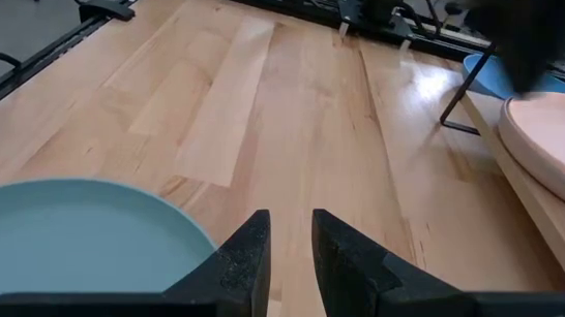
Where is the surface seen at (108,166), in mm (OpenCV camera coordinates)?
(-124, 6, 232)

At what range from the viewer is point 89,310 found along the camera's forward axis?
0.116ft

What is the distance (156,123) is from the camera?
0.280m

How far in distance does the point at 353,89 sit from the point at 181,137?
0.766 ft

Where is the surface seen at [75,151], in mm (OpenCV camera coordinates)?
(-150, -5, 235)

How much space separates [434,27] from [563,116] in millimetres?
337

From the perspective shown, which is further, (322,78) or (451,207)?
(322,78)

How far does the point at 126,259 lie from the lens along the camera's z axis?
186 mm

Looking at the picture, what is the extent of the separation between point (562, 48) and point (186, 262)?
27.3 cm

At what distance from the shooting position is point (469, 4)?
234 millimetres

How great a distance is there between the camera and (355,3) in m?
0.599

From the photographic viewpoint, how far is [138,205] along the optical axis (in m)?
0.202

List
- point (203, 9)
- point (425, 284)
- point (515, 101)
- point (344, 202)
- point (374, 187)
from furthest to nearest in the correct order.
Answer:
point (203, 9) > point (515, 101) > point (374, 187) > point (344, 202) > point (425, 284)

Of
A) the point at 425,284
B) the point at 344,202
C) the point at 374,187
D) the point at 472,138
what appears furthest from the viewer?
the point at 472,138

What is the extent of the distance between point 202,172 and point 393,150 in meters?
0.193

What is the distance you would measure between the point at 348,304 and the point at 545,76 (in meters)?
0.250

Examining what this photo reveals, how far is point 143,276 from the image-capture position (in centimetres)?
18.1

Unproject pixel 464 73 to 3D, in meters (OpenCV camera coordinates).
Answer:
(0.261, -0.122, 0.501)

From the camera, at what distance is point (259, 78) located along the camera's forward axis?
380 millimetres

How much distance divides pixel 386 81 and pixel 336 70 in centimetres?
7.1

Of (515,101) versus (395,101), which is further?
(395,101)

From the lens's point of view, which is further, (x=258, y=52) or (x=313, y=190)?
(x=258, y=52)

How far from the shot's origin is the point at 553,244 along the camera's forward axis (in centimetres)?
23.4
